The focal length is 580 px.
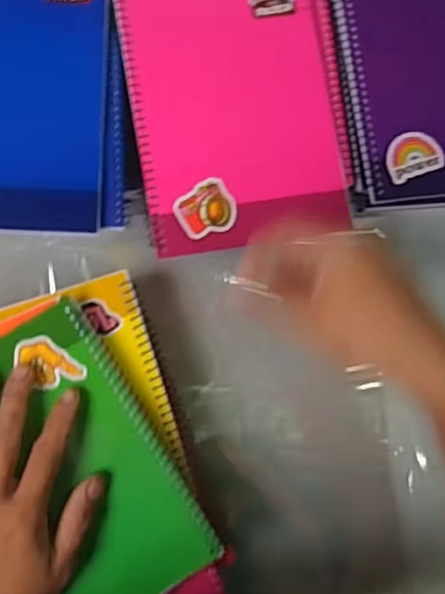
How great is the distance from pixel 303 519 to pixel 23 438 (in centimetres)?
22.8

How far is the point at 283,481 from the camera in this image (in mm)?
467

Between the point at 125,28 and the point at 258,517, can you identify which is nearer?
the point at 125,28

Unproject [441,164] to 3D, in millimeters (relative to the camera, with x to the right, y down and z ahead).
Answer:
(163, -101, 446)

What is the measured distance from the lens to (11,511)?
1.134ft

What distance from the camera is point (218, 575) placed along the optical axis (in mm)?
427

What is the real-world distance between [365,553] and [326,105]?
347mm

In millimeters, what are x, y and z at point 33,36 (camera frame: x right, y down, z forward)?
(-137, -189, 395)

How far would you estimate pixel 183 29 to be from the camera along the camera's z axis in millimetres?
412

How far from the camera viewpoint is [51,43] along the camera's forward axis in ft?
1.30

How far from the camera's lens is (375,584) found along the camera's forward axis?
0.48m

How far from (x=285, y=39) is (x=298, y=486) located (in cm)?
34.4

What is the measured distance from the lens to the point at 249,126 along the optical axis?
16.68 inches

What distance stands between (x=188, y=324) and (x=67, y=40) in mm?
231

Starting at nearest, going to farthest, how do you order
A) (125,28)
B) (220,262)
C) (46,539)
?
(46,539), (125,28), (220,262)

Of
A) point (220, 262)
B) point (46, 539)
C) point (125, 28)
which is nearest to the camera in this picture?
point (46, 539)

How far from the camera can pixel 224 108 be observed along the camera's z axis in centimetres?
42.0

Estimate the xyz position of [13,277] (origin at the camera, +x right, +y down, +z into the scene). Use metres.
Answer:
(-0.163, -0.016, 0.436)

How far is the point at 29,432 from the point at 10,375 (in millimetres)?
40

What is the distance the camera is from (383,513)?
0.48 metres

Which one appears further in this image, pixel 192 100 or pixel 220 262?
pixel 220 262

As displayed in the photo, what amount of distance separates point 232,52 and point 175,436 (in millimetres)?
282
